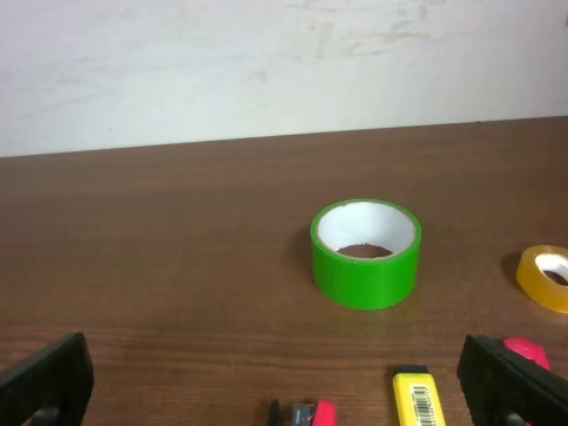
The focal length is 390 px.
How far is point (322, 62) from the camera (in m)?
0.553
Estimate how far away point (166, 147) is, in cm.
63.1
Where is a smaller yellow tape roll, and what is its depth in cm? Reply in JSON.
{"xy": [567, 299], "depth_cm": 28.0}
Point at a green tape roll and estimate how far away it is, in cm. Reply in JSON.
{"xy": [365, 283], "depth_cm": 29.4}
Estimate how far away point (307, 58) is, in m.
0.552
